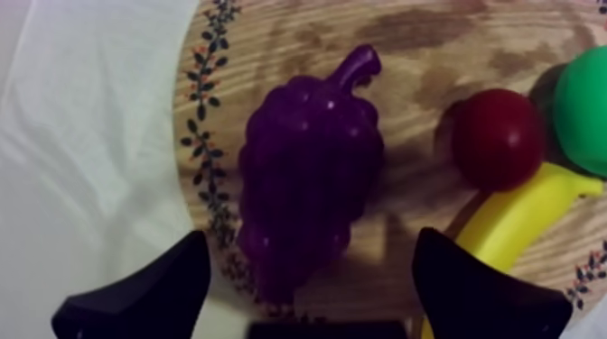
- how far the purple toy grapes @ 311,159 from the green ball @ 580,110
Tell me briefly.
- Just about 132 mm.
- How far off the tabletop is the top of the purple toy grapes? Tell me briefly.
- It reaches 55 mm.
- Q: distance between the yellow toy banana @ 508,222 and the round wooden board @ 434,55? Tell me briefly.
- Looks like 100 mm.
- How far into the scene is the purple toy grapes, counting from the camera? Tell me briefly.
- The camera is 150 mm from the purple toy grapes.
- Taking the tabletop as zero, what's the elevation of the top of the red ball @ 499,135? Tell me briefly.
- Its top is 51 mm up.
